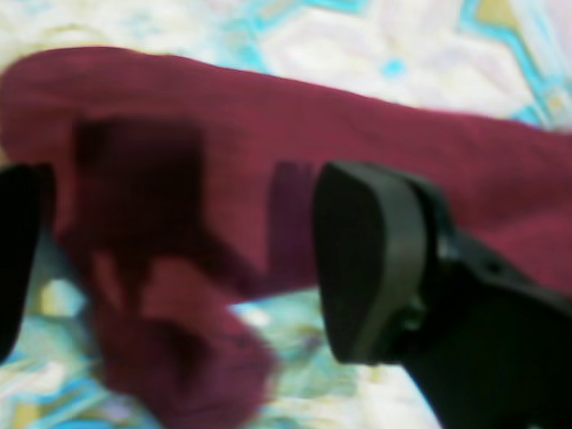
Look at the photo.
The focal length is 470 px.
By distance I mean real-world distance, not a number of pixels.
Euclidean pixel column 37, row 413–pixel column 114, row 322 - 5.4 cm
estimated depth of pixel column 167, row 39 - 15.5 cm
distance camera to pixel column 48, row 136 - 14.5 cm
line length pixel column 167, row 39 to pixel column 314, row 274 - 9.5 cm
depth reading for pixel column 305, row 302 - 17.2 cm
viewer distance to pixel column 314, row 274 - 16.9 cm
